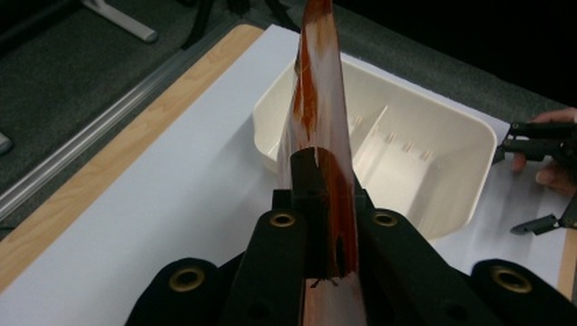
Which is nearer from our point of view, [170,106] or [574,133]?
[574,133]

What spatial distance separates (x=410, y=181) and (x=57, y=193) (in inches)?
18.00

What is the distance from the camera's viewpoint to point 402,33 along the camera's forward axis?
4.093ft

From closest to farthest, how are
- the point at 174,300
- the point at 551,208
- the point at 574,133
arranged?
the point at 174,300 → the point at 574,133 → the point at 551,208

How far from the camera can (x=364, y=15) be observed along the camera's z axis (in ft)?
4.255

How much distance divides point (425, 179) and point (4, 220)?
128.1cm

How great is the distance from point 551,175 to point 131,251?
1.577 ft

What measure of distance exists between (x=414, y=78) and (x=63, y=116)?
147.6 cm

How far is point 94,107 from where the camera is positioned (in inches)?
46.84

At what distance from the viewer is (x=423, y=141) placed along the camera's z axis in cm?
37.4

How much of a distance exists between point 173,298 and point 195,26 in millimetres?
1474

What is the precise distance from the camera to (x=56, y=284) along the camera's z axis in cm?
31.5

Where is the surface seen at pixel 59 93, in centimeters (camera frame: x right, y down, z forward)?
(-96.1, -29.5, 122.6)

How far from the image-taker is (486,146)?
308 mm

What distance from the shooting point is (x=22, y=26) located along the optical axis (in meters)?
1.413

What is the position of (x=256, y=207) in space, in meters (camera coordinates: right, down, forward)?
(-0.039, 0.053, 0.359)

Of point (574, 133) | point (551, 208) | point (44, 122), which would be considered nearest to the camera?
point (574, 133)

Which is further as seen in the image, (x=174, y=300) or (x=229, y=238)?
(x=229, y=238)

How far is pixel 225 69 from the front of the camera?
492 mm

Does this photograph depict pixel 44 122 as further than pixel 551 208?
Yes

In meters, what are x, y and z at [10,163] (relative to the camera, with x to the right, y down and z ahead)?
(-1.013, 0.001, 1.067)

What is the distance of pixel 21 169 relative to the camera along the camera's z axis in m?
1.058

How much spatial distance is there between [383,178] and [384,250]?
1.074 ft
